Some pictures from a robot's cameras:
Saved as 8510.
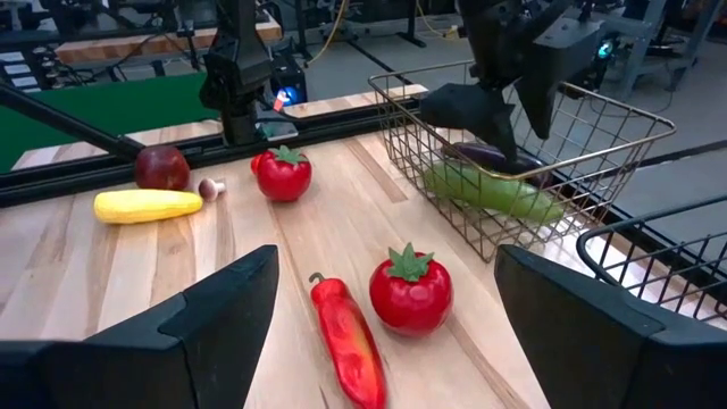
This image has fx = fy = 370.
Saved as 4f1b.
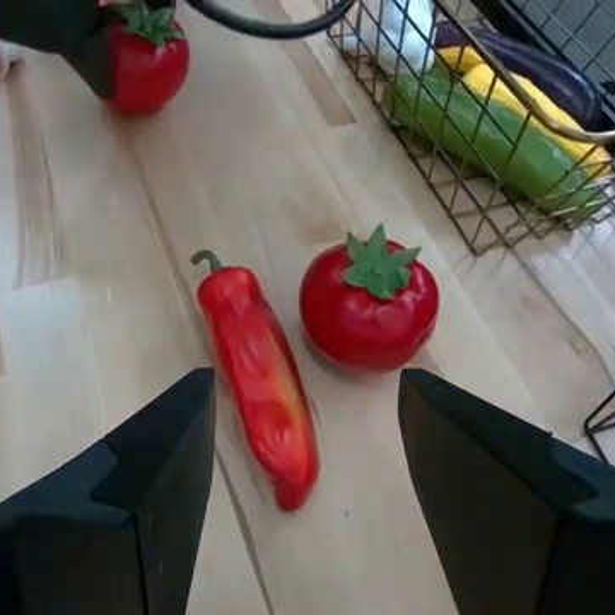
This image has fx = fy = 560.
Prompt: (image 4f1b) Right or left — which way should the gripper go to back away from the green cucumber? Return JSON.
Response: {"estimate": "left"}

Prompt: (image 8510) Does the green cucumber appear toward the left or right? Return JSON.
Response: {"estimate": "right"}

